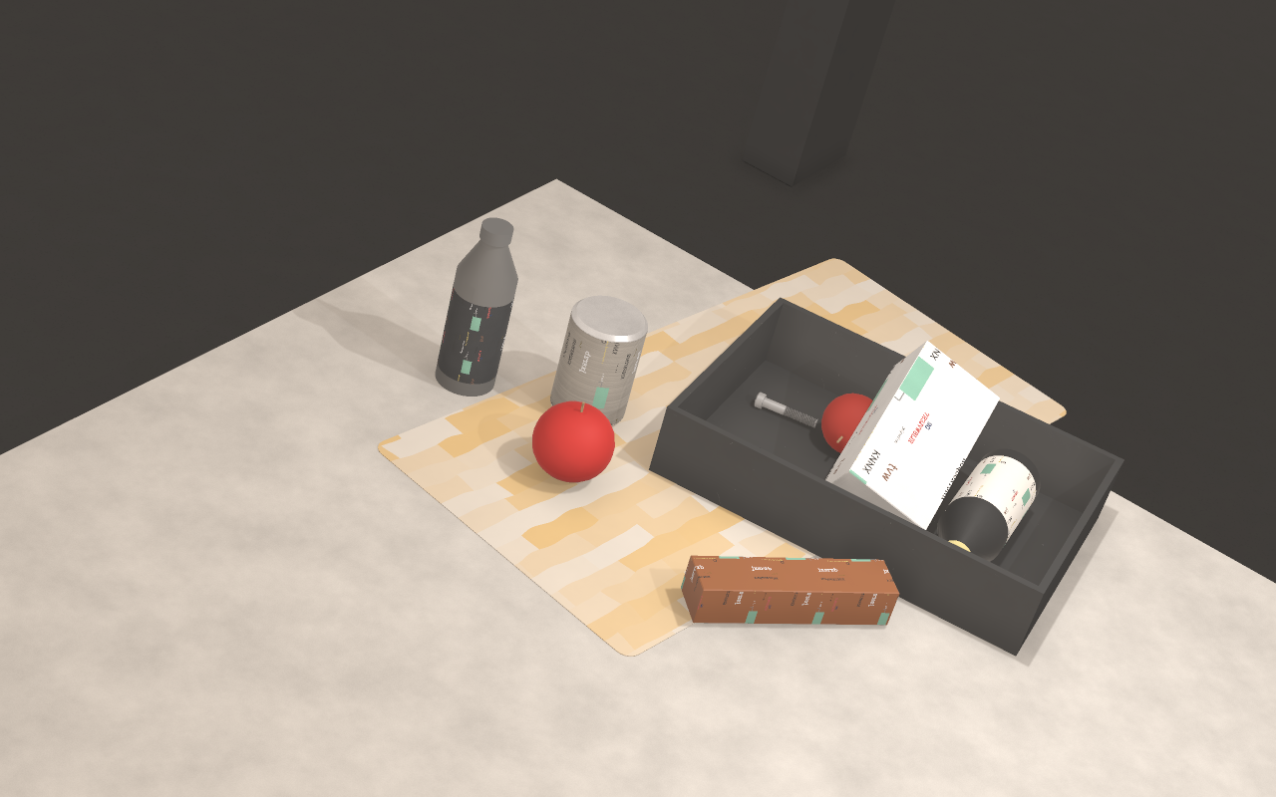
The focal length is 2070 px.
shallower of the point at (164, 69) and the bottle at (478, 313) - The bottle at (478, 313)
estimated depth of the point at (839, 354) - 7 ft
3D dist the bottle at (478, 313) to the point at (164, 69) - 7 ft
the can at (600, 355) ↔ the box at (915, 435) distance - 1 ft
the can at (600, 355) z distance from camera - 6 ft
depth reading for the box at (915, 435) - 6 ft
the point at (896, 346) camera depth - 7 ft
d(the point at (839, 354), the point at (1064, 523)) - 1 ft
